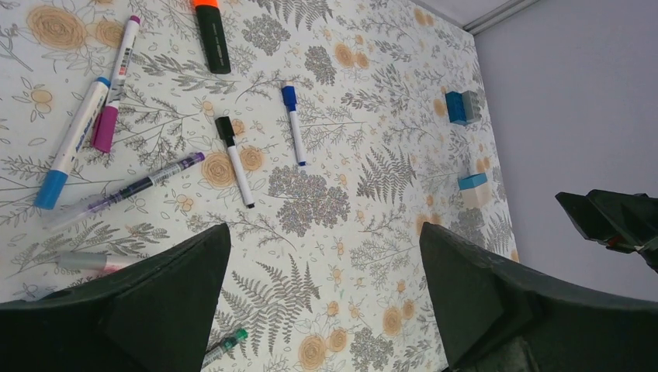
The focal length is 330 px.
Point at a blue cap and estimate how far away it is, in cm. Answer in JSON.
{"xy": [56, 177], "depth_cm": 26.1}
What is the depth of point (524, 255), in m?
0.82
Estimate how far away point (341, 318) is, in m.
0.43
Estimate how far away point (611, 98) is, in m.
0.69
